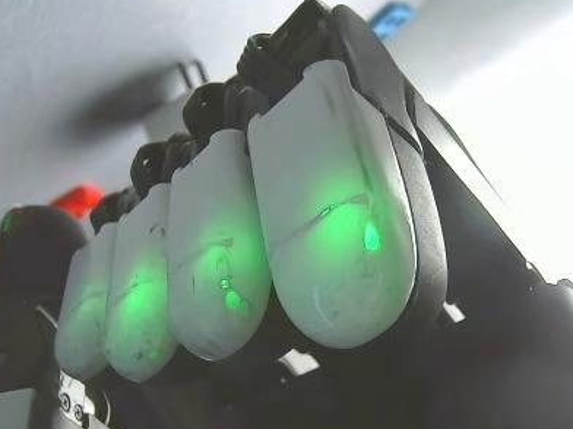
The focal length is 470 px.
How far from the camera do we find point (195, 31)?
0.32 m

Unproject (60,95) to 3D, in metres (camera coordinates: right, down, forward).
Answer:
(-0.124, -0.065, 0.281)

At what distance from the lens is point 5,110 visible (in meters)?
0.26

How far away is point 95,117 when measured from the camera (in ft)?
1.08

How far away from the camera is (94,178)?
425 mm

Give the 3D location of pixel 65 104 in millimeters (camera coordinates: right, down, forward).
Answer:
(-127, -63, 293)

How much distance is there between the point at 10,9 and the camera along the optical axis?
205 mm

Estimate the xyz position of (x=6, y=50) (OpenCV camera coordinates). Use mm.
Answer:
(-121, -70, 223)

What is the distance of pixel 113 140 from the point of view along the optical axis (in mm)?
382

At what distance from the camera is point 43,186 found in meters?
0.37

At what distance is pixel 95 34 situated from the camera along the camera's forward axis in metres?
0.25

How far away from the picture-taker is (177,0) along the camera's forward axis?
0.899ft
